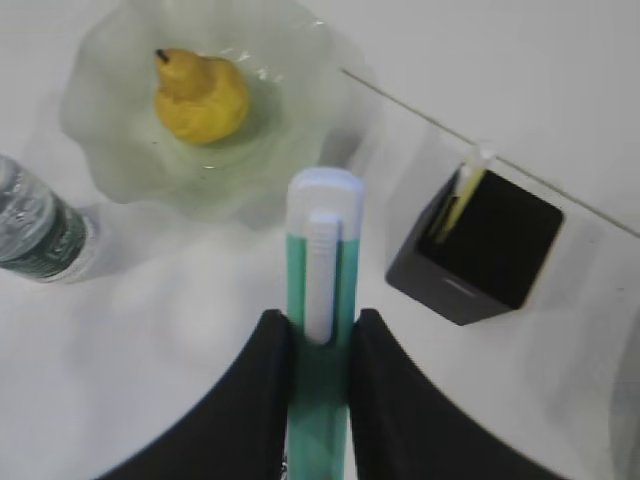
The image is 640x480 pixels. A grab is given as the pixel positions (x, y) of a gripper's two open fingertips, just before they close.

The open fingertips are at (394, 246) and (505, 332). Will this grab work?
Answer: Yes

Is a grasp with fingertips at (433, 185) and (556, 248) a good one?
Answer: Yes

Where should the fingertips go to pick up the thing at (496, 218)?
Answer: [[414, 217], [511, 316]]

